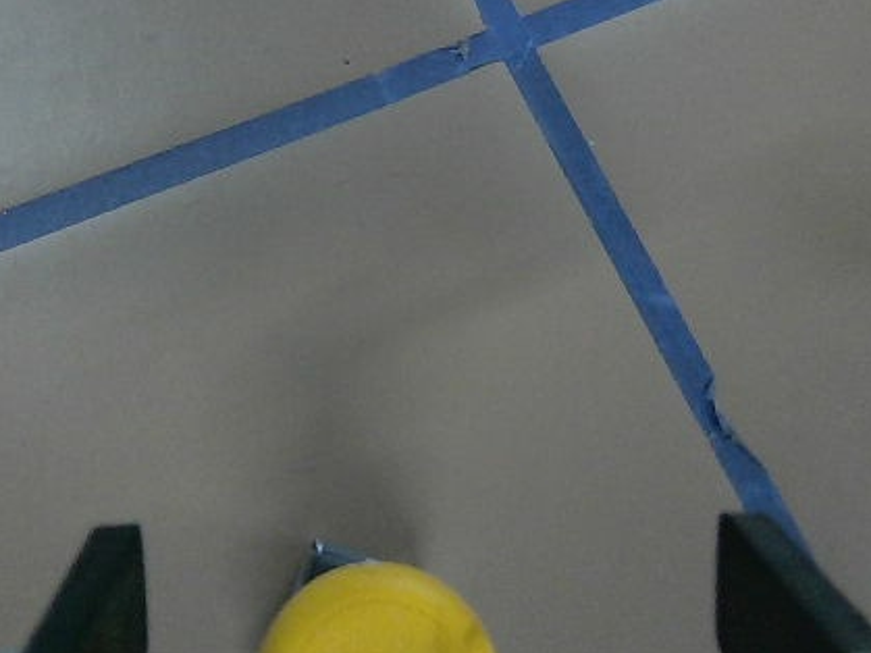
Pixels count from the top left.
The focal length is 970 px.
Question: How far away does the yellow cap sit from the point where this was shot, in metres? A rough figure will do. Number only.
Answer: 0.15

